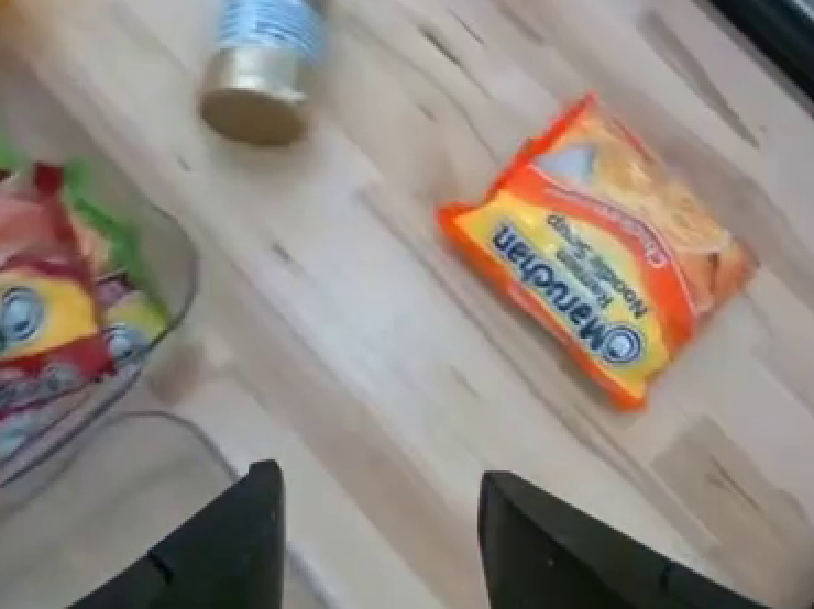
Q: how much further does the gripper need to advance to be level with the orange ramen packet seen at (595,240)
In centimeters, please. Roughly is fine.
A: 27 cm or so.
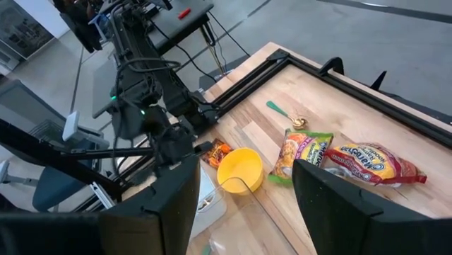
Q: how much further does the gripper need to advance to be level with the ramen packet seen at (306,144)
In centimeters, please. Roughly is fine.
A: 38 cm or so.
